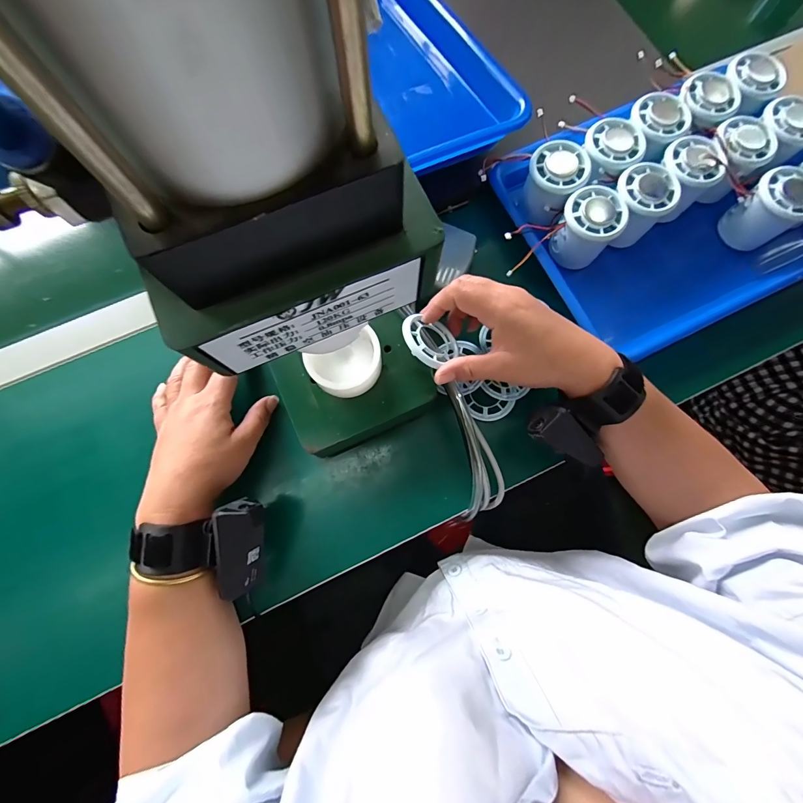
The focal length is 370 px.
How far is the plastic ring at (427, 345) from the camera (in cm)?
31.1
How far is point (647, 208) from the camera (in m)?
0.344
